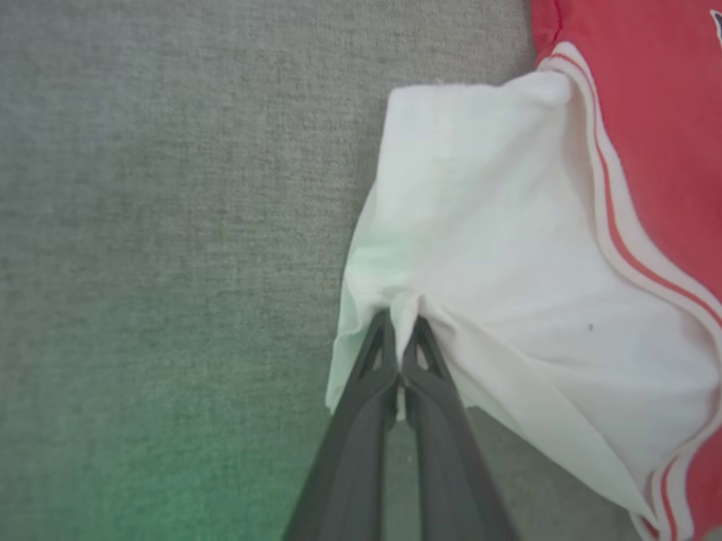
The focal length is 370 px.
Find the distance between the spot at pixel column 528, row 311 and the camera.
[A] 2.2 centimeters
[B] 10.8 centimeters
[C] 1.0 centimeters
[D] 4.9 centimeters
B

How far back from the lens is the spot at pixel column 362, row 327?
[A] 9.6 centimeters
[B] 32.6 centimeters
[C] 5.2 centimeters
[D] 17.7 centimeters
A

Give me the range from the camera to the spot at pixel column 244, row 155.
[A] 2.7 centimeters
[B] 1.4 centimeters
[C] 10.1 centimeters
[D] 5.2 centimeters
C

What is the Euclidean distance between the spot at pixel column 50, row 275 and the spot at pixel column 462, row 362?
[A] 6.7 centimeters
[B] 10.2 centimeters
B

depth from camera for the spot at pixel column 107, row 339
[A] 9.3 centimeters
[B] 13.5 centimeters
A

